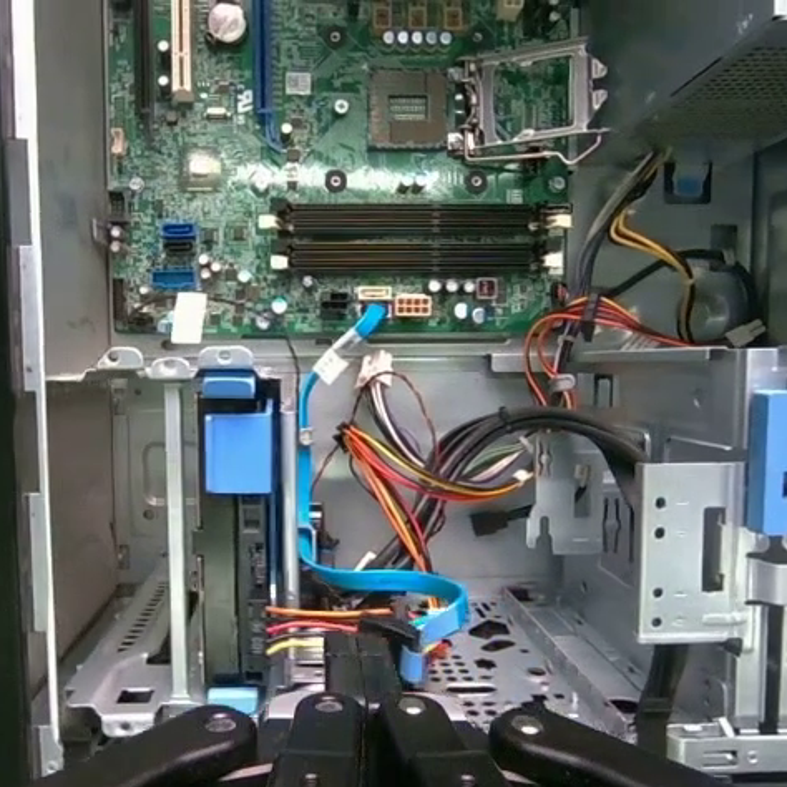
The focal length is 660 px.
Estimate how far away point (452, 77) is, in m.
0.344
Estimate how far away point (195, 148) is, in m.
0.344
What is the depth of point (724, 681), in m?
0.224
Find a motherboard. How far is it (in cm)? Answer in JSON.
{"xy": [294, 181], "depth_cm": 34.6}
